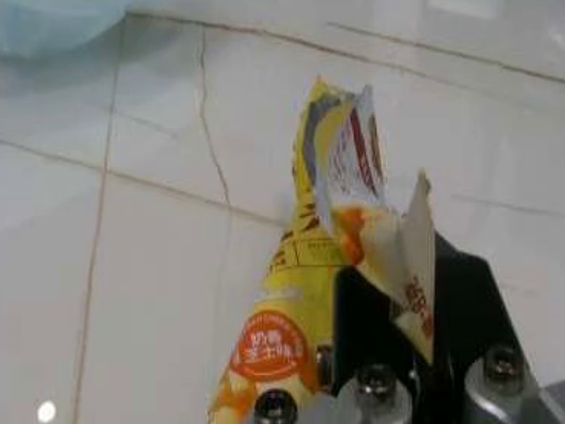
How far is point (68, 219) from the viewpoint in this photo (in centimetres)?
17.9

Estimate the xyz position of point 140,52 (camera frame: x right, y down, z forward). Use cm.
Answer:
(-7.1, -6.1, 26.9)

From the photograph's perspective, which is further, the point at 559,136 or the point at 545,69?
the point at 545,69

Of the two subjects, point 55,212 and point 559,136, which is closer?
point 55,212

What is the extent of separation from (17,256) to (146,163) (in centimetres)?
5.3

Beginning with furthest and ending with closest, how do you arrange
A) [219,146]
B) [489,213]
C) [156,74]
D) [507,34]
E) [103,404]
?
[507,34] > [156,74] > [219,146] > [489,213] > [103,404]

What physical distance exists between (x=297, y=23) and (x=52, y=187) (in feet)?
0.53

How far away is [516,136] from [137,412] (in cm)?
18.2

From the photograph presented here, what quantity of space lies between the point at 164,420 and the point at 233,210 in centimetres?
6.9

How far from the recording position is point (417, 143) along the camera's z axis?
8.39 inches

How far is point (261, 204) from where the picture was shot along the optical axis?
18.4 centimetres

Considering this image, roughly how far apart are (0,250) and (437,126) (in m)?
0.17

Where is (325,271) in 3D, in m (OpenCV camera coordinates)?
(0.012, 0.012, 0.132)

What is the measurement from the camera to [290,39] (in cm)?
28.4

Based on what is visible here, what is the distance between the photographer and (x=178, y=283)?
0.520 feet

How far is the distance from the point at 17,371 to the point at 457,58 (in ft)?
0.77

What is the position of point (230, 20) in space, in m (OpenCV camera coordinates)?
(-0.029, -0.083, 0.299)

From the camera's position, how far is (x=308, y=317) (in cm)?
12.3

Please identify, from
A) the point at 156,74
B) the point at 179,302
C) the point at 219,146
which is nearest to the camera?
the point at 179,302

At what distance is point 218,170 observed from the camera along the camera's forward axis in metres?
0.20

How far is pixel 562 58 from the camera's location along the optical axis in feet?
0.91

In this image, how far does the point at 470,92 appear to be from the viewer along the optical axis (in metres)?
0.25
